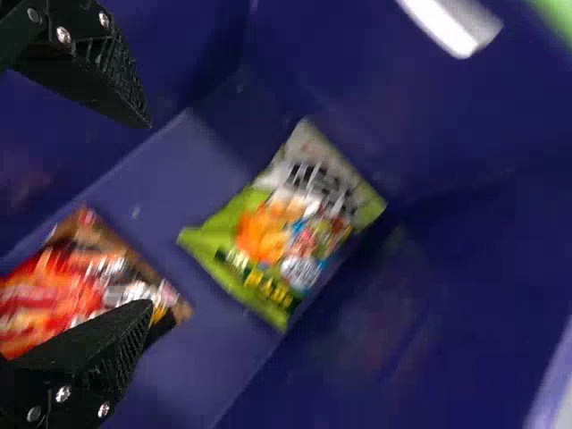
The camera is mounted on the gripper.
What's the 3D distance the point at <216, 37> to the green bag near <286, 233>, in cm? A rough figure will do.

23 cm

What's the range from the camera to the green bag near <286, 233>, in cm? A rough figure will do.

41 cm

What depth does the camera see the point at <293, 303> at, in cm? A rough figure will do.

41 cm

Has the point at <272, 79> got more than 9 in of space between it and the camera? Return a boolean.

true

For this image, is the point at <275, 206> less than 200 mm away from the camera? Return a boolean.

false

